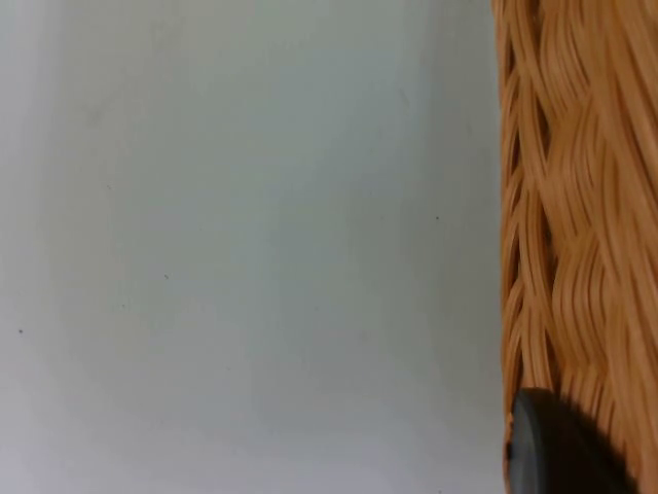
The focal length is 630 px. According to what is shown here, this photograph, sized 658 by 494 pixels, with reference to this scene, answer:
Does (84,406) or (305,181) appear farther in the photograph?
(305,181)

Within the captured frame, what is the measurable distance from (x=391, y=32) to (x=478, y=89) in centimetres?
6.1

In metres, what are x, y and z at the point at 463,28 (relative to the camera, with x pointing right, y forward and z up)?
(0.076, 0.369, 0.134)

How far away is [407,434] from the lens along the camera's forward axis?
0.311 metres

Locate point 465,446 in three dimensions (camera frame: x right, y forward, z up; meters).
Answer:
(0.067, 0.322, -0.095)

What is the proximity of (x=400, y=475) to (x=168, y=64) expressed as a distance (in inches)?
8.88

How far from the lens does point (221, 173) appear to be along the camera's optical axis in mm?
300

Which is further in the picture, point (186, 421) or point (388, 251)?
point (388, 251)

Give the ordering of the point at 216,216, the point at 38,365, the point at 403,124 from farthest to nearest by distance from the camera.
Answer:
the point at 403,124 → the point at 216,216 → the point at 38,365

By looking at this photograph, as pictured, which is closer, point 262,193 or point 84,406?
point 84,406

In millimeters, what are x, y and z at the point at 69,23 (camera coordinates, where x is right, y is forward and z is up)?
(-119, 287, 106)

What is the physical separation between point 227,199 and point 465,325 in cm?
14.1

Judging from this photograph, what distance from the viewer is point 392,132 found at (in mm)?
340

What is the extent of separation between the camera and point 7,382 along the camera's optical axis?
0.828 feet

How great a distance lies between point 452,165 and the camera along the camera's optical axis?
0.350 meters

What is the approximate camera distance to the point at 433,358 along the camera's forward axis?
0.324m

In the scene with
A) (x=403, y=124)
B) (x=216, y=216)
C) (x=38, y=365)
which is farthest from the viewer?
(x=403, y=124)

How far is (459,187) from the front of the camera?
1.147ft

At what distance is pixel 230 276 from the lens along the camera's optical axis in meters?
0.293

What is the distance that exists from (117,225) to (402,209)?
14.3 centimetres

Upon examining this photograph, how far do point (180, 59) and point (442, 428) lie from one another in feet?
0.728

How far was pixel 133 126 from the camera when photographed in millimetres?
289

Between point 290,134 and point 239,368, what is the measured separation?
0.389 ft
